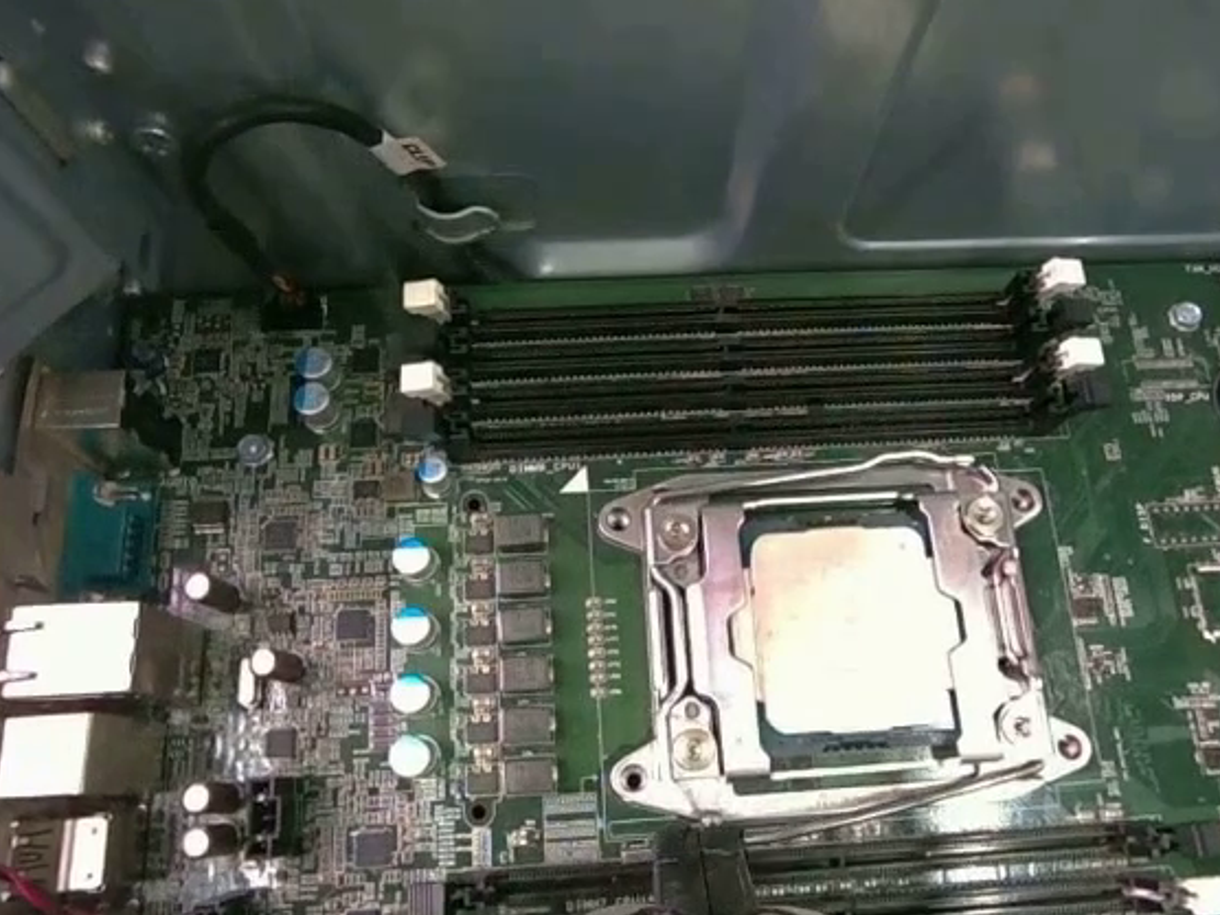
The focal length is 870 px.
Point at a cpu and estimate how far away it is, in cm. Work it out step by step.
Position in the image: (856, 626)
Endpoints: (731, 630), (959, 630)
Size in the image = 959 - 731 = 228 px
Actual size: about 5.0 cm
Distance from the camera = focal length * actual size / size in the image = 870 * 5.0 / 228 = 19.1 cm
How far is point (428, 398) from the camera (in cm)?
19.1
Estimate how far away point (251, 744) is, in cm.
18.2
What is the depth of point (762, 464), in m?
0.203
